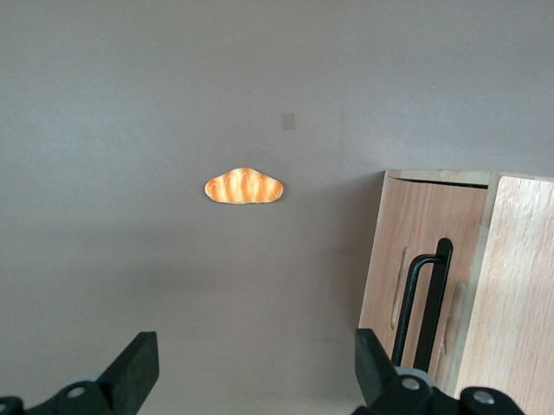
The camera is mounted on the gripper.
Q: Which way, left or right, should the handle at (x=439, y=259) be dragged across the image to reach the striped orange bread roll?
A: Left.
Q: Tell me whether the handle needs to go down or up in the image to reach the striped orange bread roll.
A: Up.
Q: In terms of width, is the striped orange bread roll larger than 0.03m? Return a boolean.
A: True
Q: If the robot picked up the striped orange bread roll and set it down at the handle, would the object move farther from the camera or closer to the camera?
A: Closer.
